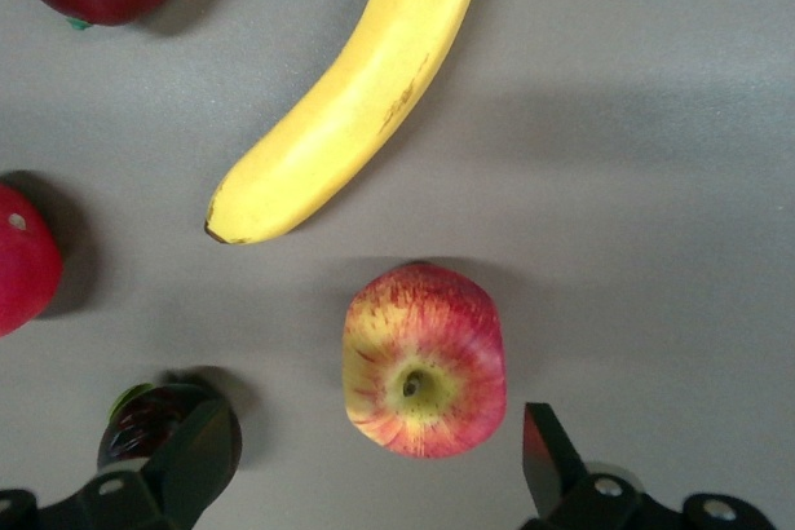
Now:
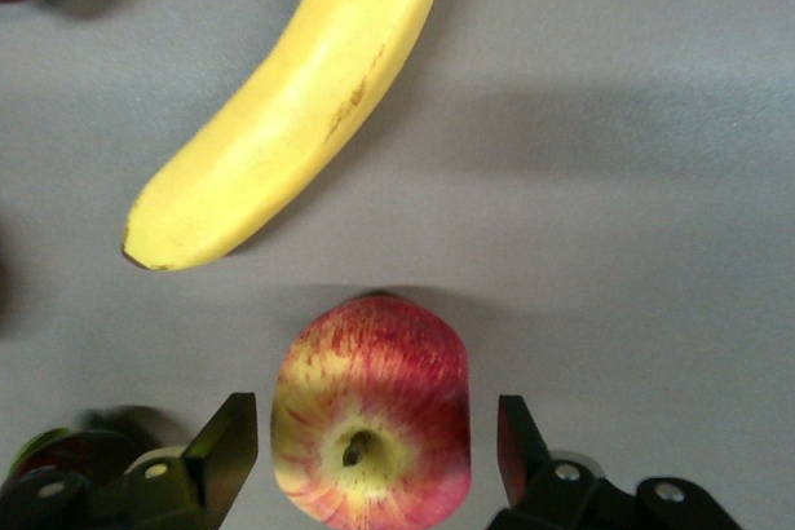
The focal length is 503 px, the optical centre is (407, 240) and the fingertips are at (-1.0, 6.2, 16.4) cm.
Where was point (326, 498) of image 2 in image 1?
[389, 424]
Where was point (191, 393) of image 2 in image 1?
[255, 353]
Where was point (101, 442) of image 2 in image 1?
[183, 392]
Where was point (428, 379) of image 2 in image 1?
[471, 323]
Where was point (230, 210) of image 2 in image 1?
[301, 190]
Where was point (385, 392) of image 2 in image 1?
[437, 335]
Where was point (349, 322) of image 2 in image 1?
[402, 282]
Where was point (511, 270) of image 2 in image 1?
[531, 241]
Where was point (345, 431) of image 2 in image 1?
[404, 368]
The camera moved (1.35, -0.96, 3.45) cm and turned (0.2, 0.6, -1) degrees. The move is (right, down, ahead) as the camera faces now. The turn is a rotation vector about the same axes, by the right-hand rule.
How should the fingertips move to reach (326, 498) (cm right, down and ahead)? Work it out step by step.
Match in image 1: (389, 424)
Lens distortion: small
Without the rotation = (389, 424) rotated by (-0.2, -0.6, 1) degrees = (380, 426)
Parallax in y = 426 - 498 = -72 px
Pixels from centre = 426 - 240 = 186 px
Depth = (focal length * move down - pixels from centre * move ahead) / parallax = (503 * (-0.96) - 186 * 3.45) / (-72) = (-482.88 - 641.7) / (-72) = -1124.58 / (-72) = 15.6 cm
Right of the camera = (x - centre x) * depth / focal length = (326 - 407) * 15.6 / 503 = -2.5 cm
Down from the camera = (y - centre y) * depth / focal length = (498 - 240) * 15.6 / 503 = 8.0 cm
From the fingertips = (right, down, depth) - fingertips = (-2.5, 8.0, 15.6) - (-1.0, 6.2, 16.4) = (-1.5, 1.8, -0.8) cm
Between the fingers? maybe
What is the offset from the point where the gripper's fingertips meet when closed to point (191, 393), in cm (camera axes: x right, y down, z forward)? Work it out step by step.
Match in image 1: (255, 353)
Lens distortion: small
Without the rotation = (255, 353) rotated by (-0.2, -0.6, 1) degrees = (247, 352)
Parallax in x = 247 - 191 = 56 px
Pixels from centre = 247 - 407 = -160 px
Depth = (focal length * move right - pixels from centre * move ahead) / parallax = (503 * 1.35 - (-160) * 3.45) / 56 = (679.05 - (-552)) / 56 = 1231.05 / 56 = 22.0 cm
Right of the camera = (x - centre x) * depth / focal length = (191 - 407) * 22.0 / 503 = -9.4 cm
Down from the camera = (y - centre y) * depth / focal length = (393 - 240) * 22.0 / 503 = 6.7 cm
From the fingertips = (right, down, depth) - fingertips = (-9.4, 6.7, 22.0) - (-1.0, 6.2, 16.4) = (-8.4, 0.5, 5.6) cm
Between the fingers? no
